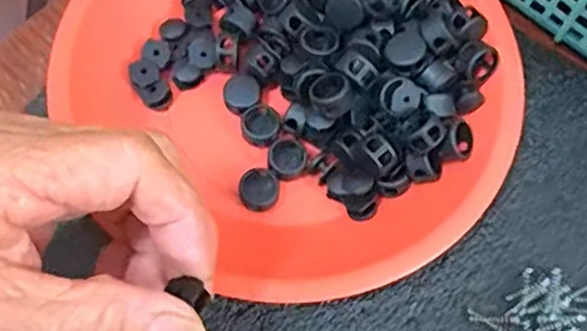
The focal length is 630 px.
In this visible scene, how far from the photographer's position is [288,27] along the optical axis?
0.275 meters

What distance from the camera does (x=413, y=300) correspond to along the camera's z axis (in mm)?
259

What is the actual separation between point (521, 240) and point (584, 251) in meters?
0.027

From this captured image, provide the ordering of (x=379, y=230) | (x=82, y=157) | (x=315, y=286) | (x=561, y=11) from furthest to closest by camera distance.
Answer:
(x=561, y=11)
(x=379, y=230)
(x=315, y=286)
(x=82, y=157)

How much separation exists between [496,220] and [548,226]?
0.023m

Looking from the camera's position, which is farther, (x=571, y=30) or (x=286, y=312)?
(x=571, y=30)

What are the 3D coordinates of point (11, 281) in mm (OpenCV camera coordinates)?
(-72, 29, 159)

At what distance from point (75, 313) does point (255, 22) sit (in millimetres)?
170

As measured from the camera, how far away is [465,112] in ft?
0.889

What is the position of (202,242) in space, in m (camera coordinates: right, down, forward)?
(-0.026, 0.022, 0.182)

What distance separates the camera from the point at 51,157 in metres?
0.157

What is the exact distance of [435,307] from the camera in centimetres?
25.9

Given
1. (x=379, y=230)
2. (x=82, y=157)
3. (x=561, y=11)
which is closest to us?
(x=82, y=157)

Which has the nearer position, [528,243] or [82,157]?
[82,157]

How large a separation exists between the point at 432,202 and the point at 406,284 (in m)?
0.036

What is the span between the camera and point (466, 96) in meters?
0.267

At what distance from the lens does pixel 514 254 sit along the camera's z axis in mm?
267

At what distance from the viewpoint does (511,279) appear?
0.860ft

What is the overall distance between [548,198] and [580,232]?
0.019m

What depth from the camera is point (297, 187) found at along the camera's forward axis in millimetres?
276

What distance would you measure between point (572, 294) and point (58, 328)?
20.1cm

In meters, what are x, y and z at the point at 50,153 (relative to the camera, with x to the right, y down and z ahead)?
(-0.061, -0.003, 0.157)

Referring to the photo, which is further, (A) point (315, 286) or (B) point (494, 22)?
(B) point (494, 22)
